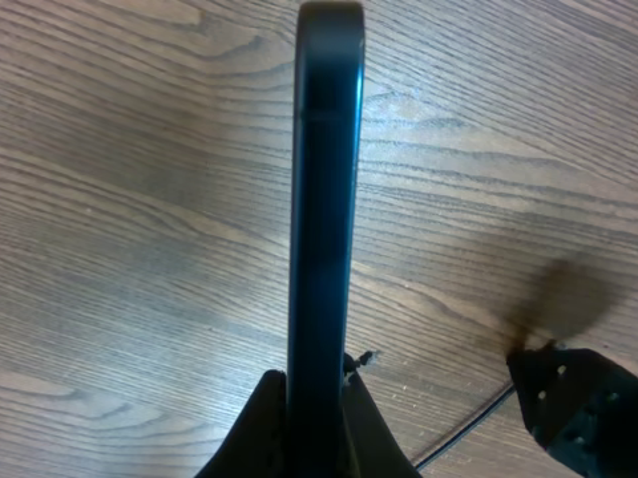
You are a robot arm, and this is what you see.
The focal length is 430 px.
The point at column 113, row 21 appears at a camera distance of 25.8 cm.
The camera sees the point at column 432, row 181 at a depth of 31.1 cm.
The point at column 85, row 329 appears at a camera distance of 30.5 cm.
